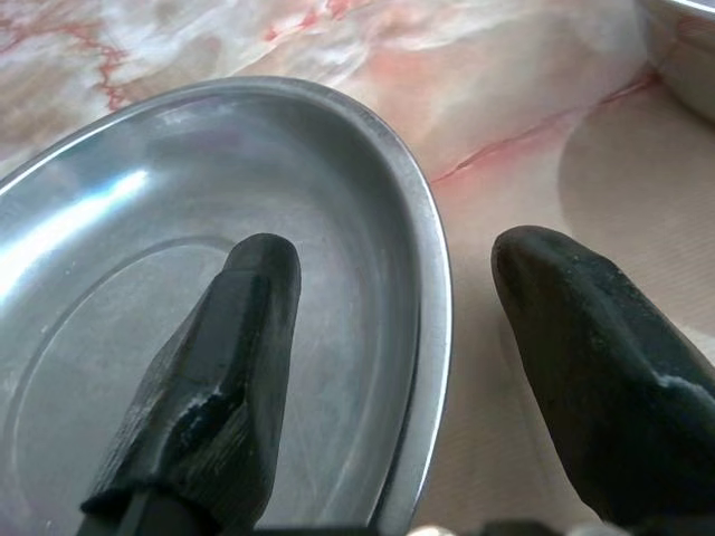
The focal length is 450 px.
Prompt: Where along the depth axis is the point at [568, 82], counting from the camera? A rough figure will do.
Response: 15 cm

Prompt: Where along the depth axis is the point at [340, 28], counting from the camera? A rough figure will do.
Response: 22 cm

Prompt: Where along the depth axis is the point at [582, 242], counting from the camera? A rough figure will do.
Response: 11 cm

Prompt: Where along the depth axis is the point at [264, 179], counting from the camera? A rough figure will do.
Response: 16 cm

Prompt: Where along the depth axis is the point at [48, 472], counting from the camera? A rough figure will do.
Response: 12 cm

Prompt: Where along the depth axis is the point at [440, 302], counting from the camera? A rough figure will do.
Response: 8 cm

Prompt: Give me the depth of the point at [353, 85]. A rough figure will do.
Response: 19 cm

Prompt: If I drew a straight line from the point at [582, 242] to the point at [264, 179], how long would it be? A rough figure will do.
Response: 10 cm

